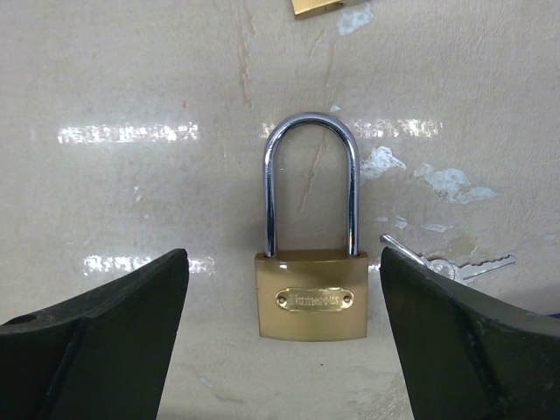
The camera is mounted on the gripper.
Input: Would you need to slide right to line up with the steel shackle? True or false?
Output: true
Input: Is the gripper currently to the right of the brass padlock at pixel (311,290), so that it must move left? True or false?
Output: false
